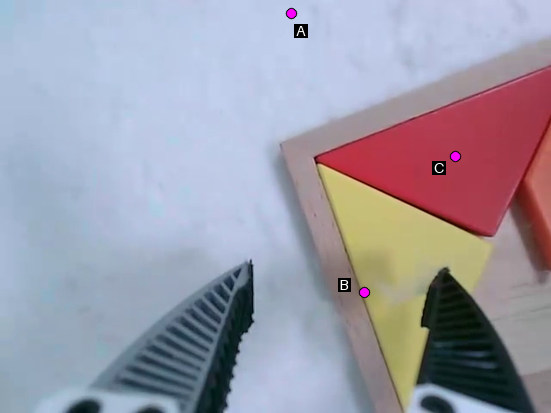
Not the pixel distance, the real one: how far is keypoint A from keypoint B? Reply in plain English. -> The direct distance between keypoint A and keypoint B works out to 110 mm.
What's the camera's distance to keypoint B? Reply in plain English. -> As far as I can tell, keypoint B is 138 mm from the camera.
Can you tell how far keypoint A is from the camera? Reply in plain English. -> Keypoint A has a depth from the camera of 152 mm.
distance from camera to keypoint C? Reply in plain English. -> Measured from the camera, keypoint C is 135 mm away.
